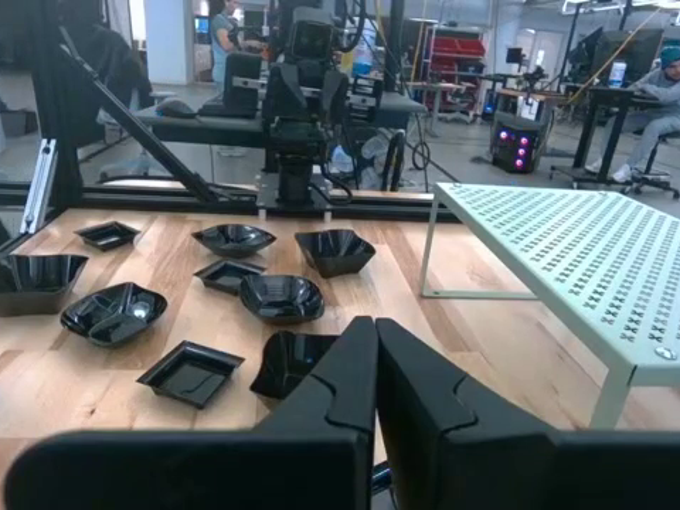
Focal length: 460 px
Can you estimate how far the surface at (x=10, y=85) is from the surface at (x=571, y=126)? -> 542.6 centimeters
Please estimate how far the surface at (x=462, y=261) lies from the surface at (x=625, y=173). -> 418.8 centimeters
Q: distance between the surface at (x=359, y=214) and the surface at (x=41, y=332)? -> 50.0 centimeters
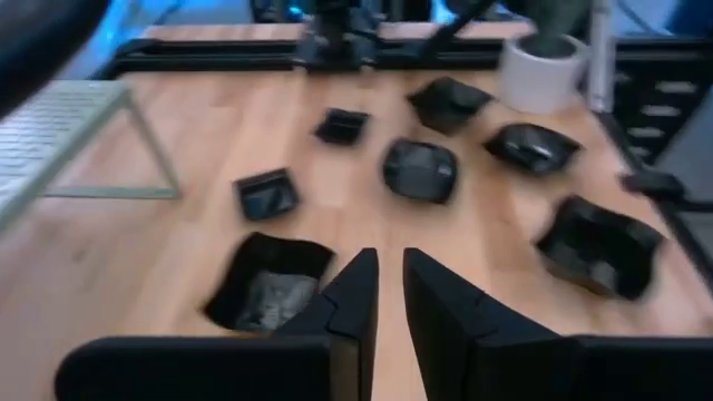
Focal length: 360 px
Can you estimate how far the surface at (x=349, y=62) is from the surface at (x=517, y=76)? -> 25.0 centimeters
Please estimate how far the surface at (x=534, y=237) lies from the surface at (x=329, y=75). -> 40.0 centimeters
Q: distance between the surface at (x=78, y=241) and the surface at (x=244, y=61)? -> 36.9 centimeters
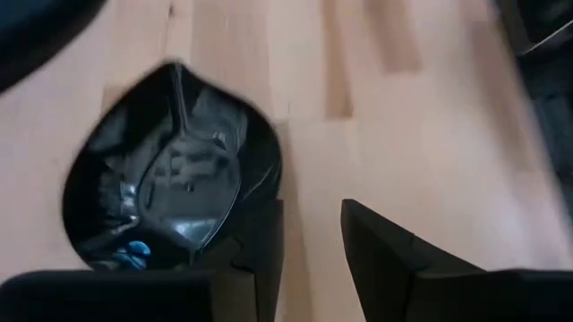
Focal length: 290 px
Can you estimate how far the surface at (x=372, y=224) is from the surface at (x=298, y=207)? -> 6.6 centimeters
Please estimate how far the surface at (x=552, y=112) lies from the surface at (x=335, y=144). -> 11.8 centimeters
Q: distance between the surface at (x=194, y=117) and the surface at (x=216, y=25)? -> 7.8 centimeters
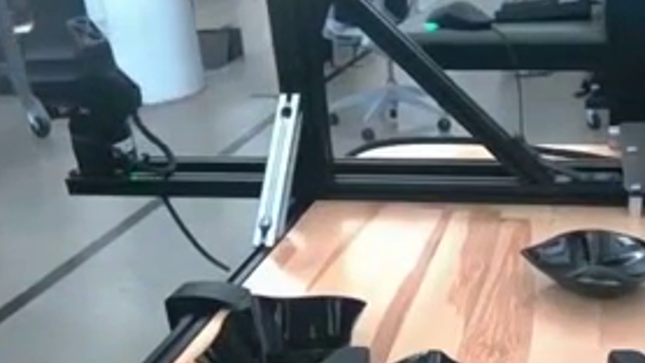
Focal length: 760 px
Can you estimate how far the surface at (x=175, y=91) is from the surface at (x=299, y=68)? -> 378.5 centimeters
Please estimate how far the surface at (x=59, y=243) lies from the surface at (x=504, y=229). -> 250.8 centimeters
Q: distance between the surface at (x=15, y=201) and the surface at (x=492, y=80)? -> 266.1 centimeters
